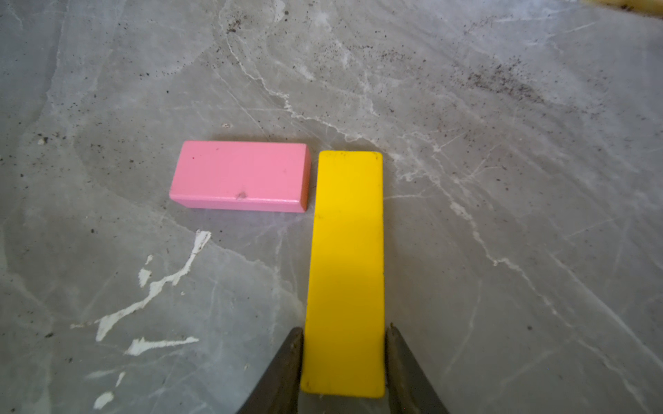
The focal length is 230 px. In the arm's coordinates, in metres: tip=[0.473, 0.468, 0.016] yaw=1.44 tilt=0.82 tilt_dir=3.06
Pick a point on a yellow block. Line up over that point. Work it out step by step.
Yellow block: at (344, 329)
Going straight down, the gripper lands at: (339, 341)
Gap right in the image ~ 0.002 m
Gap up in the image ~ 0.004 m
Image right, in the arm's axes = (cos(yaw), sin(yaw)) = (cos(1.44), sin(1.44)) = (0.130, 0.991)
Image up, in the arm's axes = (-sin(yaw), cos(yaw)) = (-0.991, 0.130)
Move = gap right * image right + gap up * image up = 0.002 * (0.130, 0.991) + 0.004 * (-0.991, 0.130) = (-0.004, 0.003) m
New position = tip + move = (0.473, 0.468) + (-0.004, 0.003) = (0.469, 0.471) m
Length of the move = sqrt((-0.004)**2 + 0.003**2) = 0.005 m
Lined up before moving (within 0.02 m)? 0.005 < 0.02, so yes
